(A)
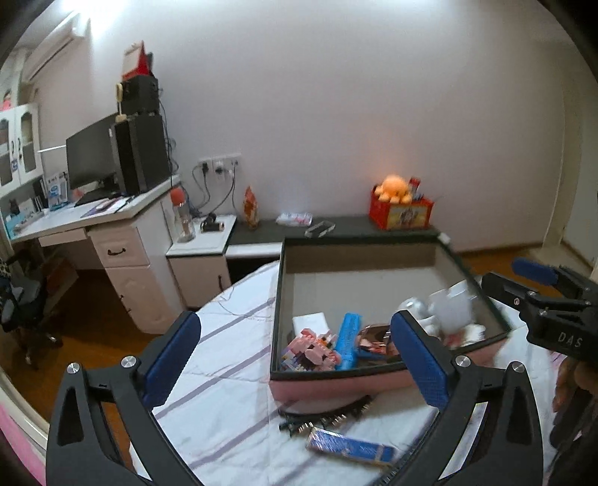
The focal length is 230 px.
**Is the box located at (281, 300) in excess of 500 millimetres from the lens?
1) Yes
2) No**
2

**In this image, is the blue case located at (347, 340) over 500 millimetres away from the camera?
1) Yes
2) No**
2

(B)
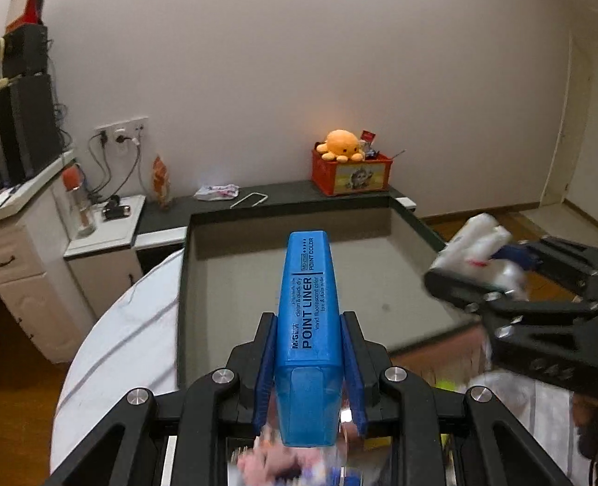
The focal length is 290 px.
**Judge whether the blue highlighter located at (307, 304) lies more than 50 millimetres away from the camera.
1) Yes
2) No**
1

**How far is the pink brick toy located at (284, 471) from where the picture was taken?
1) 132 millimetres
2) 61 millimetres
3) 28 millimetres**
1

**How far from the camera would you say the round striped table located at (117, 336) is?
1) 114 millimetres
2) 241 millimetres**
2

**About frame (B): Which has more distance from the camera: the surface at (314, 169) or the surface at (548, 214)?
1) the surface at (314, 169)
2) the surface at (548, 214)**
2

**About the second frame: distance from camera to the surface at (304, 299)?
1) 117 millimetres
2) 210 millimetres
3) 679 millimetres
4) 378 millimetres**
1

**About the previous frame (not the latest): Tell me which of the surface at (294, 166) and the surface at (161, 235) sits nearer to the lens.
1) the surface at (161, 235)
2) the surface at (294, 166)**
1

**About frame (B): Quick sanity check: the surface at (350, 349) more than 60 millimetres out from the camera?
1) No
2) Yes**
2

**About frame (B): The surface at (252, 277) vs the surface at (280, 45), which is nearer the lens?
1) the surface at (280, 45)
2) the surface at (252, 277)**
2

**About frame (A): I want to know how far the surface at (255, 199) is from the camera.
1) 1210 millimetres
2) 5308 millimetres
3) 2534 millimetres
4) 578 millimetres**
1

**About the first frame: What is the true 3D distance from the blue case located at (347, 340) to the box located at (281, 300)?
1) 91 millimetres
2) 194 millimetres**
1

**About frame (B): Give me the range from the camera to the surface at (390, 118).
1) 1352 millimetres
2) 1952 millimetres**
1

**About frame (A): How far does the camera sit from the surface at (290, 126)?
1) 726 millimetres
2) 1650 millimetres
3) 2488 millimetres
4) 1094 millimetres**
4

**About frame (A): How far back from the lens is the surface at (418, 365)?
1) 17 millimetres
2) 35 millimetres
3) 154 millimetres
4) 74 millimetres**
4

